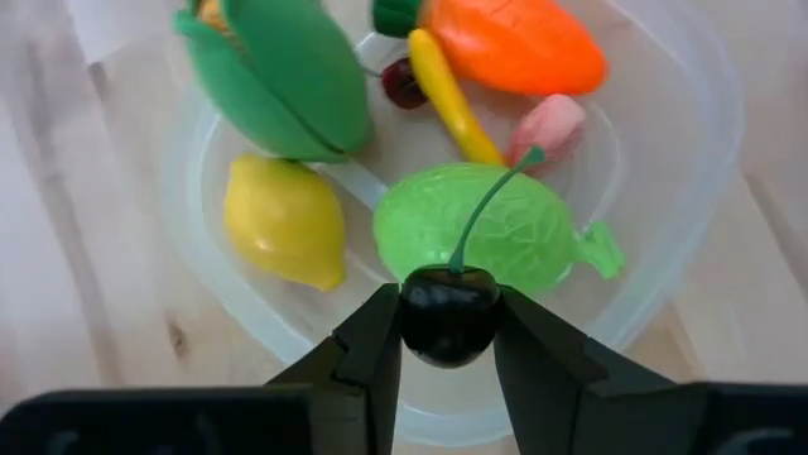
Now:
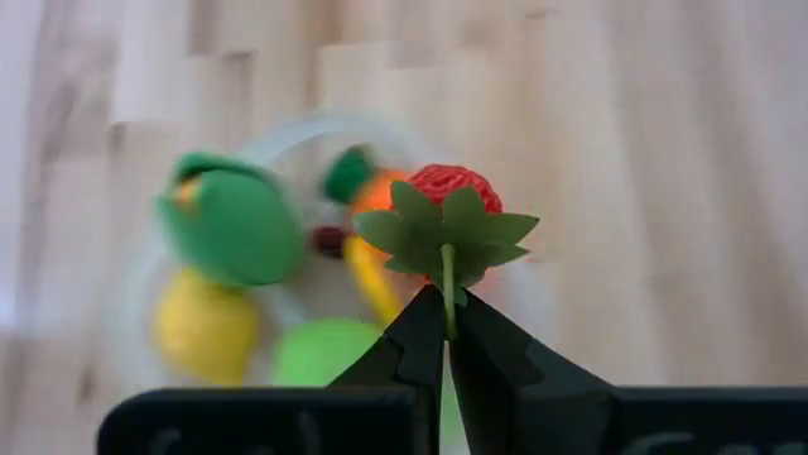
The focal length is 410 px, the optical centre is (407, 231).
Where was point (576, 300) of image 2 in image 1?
[704, 57]
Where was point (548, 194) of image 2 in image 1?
out of view
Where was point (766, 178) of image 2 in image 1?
out of view
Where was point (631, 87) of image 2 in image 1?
out of view
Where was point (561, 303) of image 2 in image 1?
[686, 68]
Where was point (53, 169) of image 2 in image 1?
[66, 140]
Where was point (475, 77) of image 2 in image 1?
out of view
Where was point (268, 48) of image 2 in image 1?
out of view
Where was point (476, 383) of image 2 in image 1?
on the gripper
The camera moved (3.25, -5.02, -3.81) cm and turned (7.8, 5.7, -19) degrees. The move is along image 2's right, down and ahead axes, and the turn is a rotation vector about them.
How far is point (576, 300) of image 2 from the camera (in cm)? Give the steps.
Match in image 1: (704, 57)
Lens distortion: small
With the camera's turn undone = (704, 57) rotated by (-7.8, -5.7, 19) degrees = (666, 216)
Disparity in x = 666 - 576 = 90 px
Pixels from centre = 666 - 407 = 259 px
Depth = (focal length * move right - pixels from centre * move ahead) / disparity = (410 * 3.25 - 259 * (-3.81)) / 90 = (1332.5 - (-986.79)) / 90 = 2319.29 / 90 = 25.8 cm
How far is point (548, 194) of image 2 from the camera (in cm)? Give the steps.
Match in image 1: out of view, so can't triangulate
Depth by eye ~ 26.7 cm
